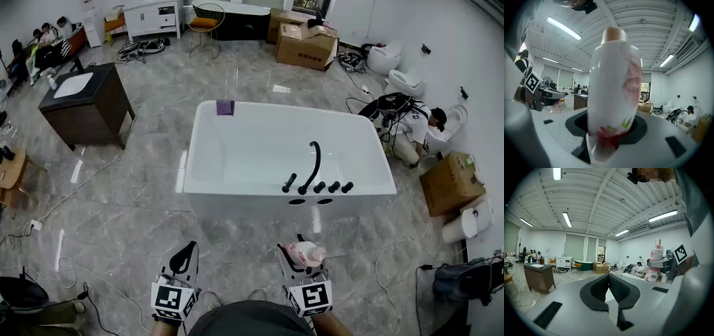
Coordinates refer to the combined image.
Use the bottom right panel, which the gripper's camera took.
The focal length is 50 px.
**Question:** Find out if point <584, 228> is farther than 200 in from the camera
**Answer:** no

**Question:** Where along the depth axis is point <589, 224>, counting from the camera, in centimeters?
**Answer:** 231.6 cm

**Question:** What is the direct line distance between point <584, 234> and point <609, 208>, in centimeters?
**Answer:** 275.6 cm

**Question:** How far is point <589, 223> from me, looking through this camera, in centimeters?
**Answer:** 208.9 cm

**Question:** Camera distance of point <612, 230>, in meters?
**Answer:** 3.278 m

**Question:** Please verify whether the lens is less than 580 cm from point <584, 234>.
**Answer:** yes

